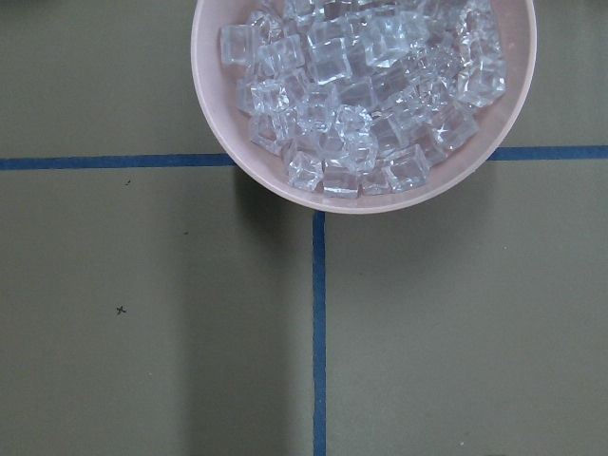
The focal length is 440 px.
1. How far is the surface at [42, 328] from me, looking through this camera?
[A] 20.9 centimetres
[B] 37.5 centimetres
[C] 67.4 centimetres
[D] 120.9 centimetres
[B] 37.5 centimetres
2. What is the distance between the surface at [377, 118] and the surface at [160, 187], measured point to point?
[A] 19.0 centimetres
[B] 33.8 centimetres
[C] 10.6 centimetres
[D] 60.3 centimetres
[A] 19.0 centimetres
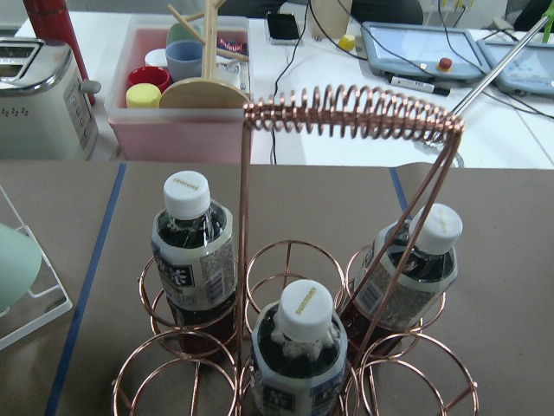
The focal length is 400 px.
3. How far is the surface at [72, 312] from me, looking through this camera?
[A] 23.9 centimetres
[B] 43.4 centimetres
[B] 43.4 centimetres
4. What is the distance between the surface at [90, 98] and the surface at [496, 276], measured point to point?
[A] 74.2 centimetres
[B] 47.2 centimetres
[A] 74.2 centimetres
